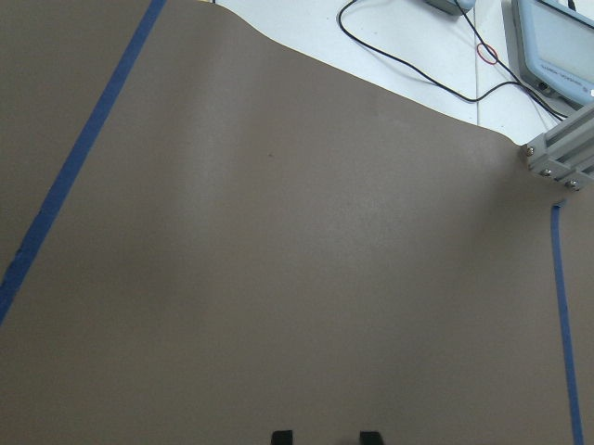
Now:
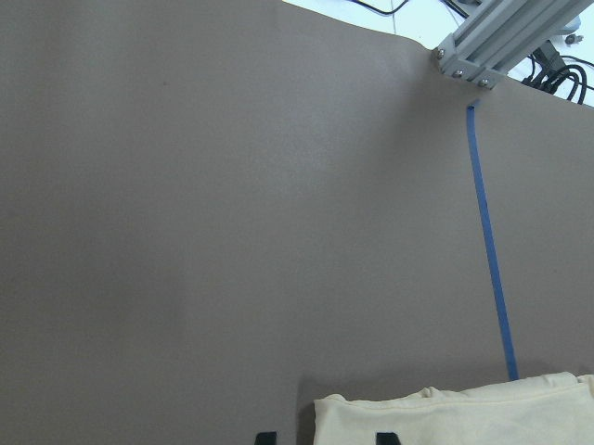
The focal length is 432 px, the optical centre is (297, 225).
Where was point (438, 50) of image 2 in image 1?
[527, 147]
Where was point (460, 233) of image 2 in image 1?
[538, 335]
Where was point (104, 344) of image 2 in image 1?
[186, 398]
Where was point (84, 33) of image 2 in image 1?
[208, 103]
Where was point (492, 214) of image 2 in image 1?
[572, 320]
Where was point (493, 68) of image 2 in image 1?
[583, 171]
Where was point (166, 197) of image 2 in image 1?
[259, 262]
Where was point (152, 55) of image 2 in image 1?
[263, 128]
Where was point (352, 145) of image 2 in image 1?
[435, 231]
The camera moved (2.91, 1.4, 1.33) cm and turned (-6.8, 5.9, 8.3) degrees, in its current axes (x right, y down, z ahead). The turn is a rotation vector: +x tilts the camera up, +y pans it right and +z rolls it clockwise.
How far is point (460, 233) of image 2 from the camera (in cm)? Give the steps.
In image 1: (538, 335)
Lens distortion: small
With the camera's turn undone = (538, 335) rotated by (6.8, -5.9, -8.3) degrees = (488, 248)
Parallax in x = 488 - 460 = 28 px
Pixels from centre = 488 - 297 = 191 px
Depth = (focal length × move right - pixels from centre × move ahead) / parallax = (432 × 2.91 - 191 × 1.33) / 28 = (1257.12 - 254.03) / 28 = 1003.09 / 28 = 35.8 cm
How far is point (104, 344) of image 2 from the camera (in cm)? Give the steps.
In image 1: (186, 398)
Lens distortion: small
With the camera's turn undone = (186, 398) rotated by (6.8, -5.9, -8.3) degrees = (166, 362)
Parallax in x = 166 - 104 = 62 px
Pixels from centre = 166 - 297 = -131 px
Depth = (focal length × move right - pixels from centre × move ahead) / parallax = (432 × 2.91 - (-131) × 1.33) / 62 = (1257.12 - (-174.23)) / 62 = 1431.35 / 62 = 23.1 cm
